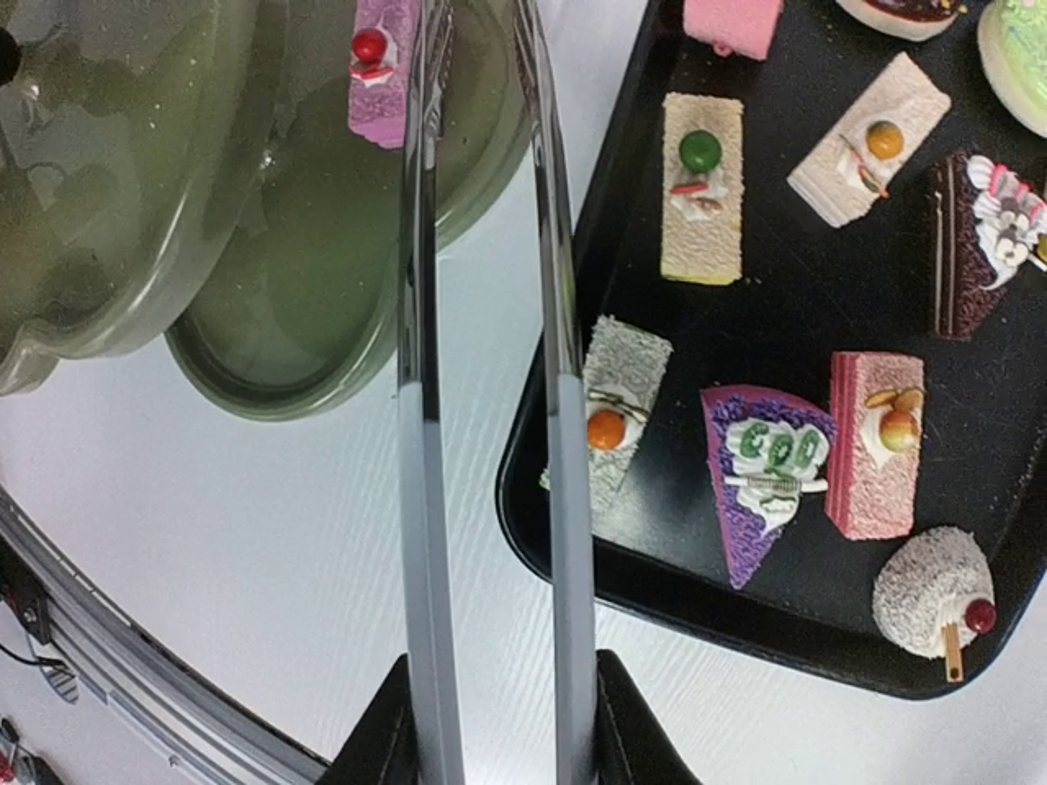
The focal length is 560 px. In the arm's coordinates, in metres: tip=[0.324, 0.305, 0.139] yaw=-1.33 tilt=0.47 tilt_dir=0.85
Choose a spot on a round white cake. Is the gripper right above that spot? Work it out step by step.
Round white cake: at (928, 584)
Spot straight below the gripper: (508, 680)
Gap right in the picture ≈ 0.136 m
Gap up in the picture ≈ -0.029 m (measured parallel to the ground, though from here the point appears above the landing spot)
Picture right, in the arm's axes = (cos(yaw), sin(yaw)) = (cos(-1.33), sin(-1.33)) = (0.238, -0.971)
Picture up, in the arm's axes = (-sin(yaw), cos(yaw)) = (0.971, 0.238)
Move = gap right * picture right + gap up * picture up = 0.136 * (0.238, -0.971) + (-0.029) * (0.971, 0.238) = (0.004, -0.139) m
Target = tip + move = (0.324, 0.305) + (0.004, -0.139) = (0.328, 0.166) m
Distance to move = sqrt(0.004^2 + (-0.139)^2) = 0.139 m
Lined up (within 0.02 m)? 0.139 >= 0.02, so no
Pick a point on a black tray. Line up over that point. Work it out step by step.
Black tray: at (823, 290)
Spot straight below the gripper: (508, 680)
Gap right in the picture ≈ 0.089 m
Gap up in the picture ≈ 0.083 m
Picture right, in the arm's axes = (cos(yaw), sin(yaw)) = (cos(-1.33), sin(-1.33)) = (0.238, -0.971)
Picture up, in the arm's axes = (-sin(yaw), cos(yaw)) = (0.971, 0.238)
Move = gap right * picture right + gap up * picture up = 0.089 * (0.238, -0.971) + 0.083 * (0.971, 0.238) = (0.102, -0.067) m
Target = tip + move = (0.324, 0.305) + (0.102, -0.067) = (0.426, 0.238) m
Distance to move = sqrt(0.102^2 + (-0.067)^2) = 0.122 m
Lined up already (within 0.02 m)? 0.122 >= 0.02, so no
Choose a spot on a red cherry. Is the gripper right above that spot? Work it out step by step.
Red cherry: at (979, 617)
Spot straight below the gripper: (508, 680)
Gap right in the picture ≈ 0.159 m
Gap up in the picture ≈ -0.041 m (measured parallel to the ground, though from here the point appears above the landing spot)
Picture right, in the arm's axes = (cos(yaw), sin(yaw)) = (cos(-1.33), sin(-1.33)) = (0.238, -0.971)
Picture up, in the arm's axes = (-sin(yaw), cos(yaw)) = (0.971, 0.238)
Move = gap right * picture right + gap up * picture up = 0.159 * (0.238, -0.971) + (-0.041) * (0.971, 0.238) = (-0.002, -0.164) m
Target = tip + move = (0.324, 0.305) + (-0.002, -0.164) = (0.322, 0.141) m
Distance to move = sqrt((-0.002)^2 + (-0.164)^2) = 0.164 m
Lined up (within 0.02 m)? 0.164 >= 0.02, so no
